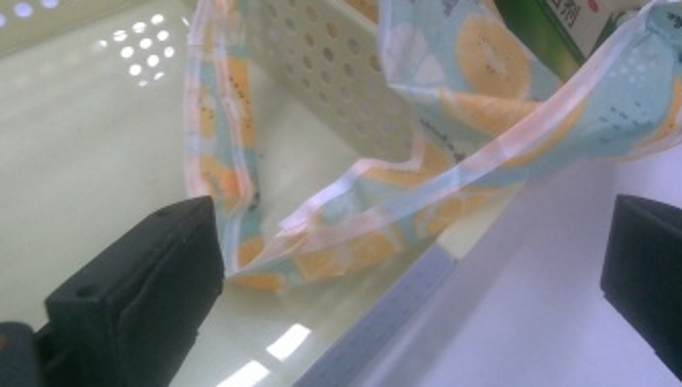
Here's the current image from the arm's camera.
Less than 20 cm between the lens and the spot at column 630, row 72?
yes

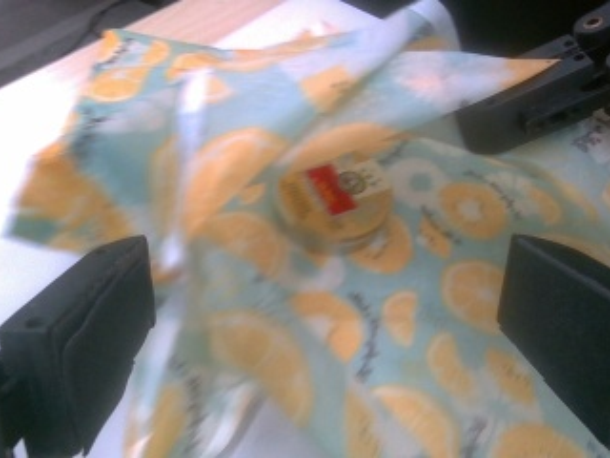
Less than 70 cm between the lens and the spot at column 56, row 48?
no

